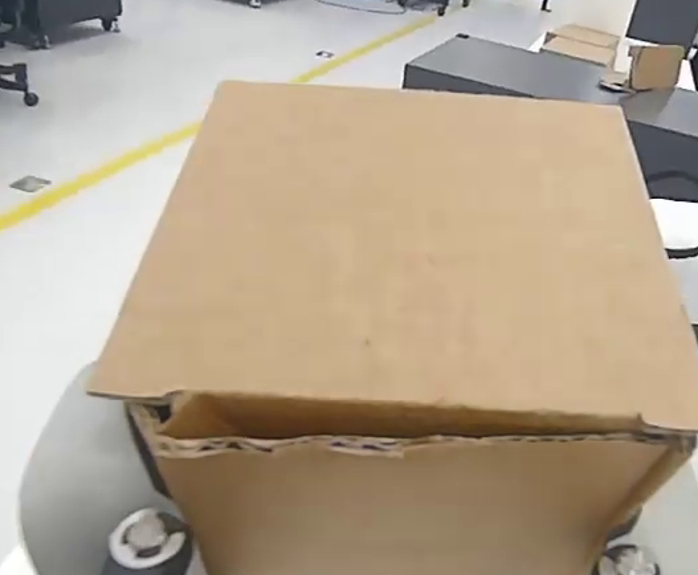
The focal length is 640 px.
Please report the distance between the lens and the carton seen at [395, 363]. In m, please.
0.081 m from the camera.

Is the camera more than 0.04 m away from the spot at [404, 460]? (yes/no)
yes

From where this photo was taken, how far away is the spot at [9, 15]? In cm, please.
Around 341.7 cm.

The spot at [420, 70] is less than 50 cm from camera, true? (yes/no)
no

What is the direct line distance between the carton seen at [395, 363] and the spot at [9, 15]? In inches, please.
~156.0 in

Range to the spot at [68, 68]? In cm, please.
Close to 393.6 cm.

